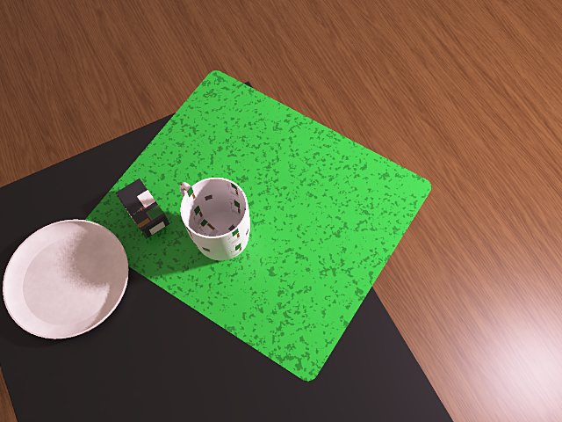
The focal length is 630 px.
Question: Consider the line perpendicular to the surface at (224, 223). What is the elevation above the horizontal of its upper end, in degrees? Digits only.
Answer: 90

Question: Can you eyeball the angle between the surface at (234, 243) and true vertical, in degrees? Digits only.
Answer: 2

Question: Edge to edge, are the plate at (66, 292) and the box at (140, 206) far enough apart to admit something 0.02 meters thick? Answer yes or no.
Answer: yes

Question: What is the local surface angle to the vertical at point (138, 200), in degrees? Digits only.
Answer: 90

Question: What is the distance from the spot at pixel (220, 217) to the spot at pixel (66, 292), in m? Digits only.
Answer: 0.25

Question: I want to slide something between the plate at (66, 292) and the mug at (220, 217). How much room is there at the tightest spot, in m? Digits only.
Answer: 0.10

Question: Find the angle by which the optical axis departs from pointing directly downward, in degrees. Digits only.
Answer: 25

